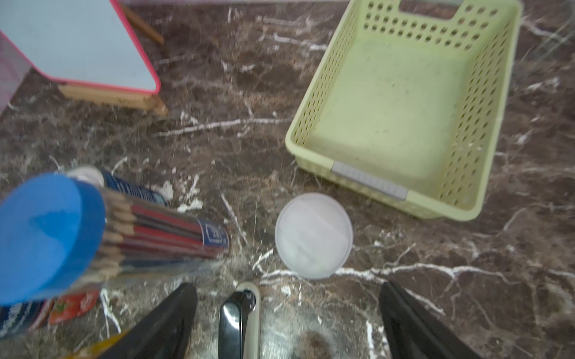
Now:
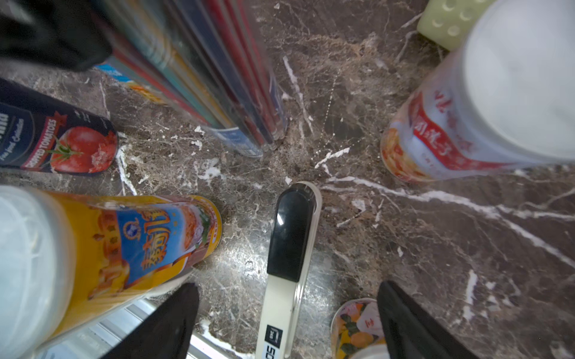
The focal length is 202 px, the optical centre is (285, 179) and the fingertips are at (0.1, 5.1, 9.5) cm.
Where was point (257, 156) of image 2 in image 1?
[211, 269]
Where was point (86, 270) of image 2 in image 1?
out of view
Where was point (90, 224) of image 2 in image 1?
out of view
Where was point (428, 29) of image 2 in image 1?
[303, 167]
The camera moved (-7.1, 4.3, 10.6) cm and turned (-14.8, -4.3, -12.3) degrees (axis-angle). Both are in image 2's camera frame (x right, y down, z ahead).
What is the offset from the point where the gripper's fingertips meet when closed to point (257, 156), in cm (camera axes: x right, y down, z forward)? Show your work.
Same point in image 1: (211, 269)
Lens distortion: small, but non-square pixels can throw off triangulation
Depth by eye ≈ 20.7 cm
Right of the camera ≈ -2.9 cm
Down from the camera ≈ -2.2 cm
From the fingertips = (right, down, depth) - fingertips = (-2.9, -2.2, 20.7) - (0.1, 5.1, 9.5) = (-3.0, -7.3, 11.2) cm
Between the fingers? no
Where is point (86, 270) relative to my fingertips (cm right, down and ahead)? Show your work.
Same point in image 1: out of view, so can't triangulate
Depth by eye ≈ 8.7 cm
Right of the camera ≈ -8.6 cm
Down from the camera ≈ 3.7 cm
From the fingertips = (right, down, depth) - fingertips = (-8.6, 3.7, 8.7) - (0.1, 5.1, 9.5) = (-8.7, -1.4, -0.8) cm
Between the fingers? no
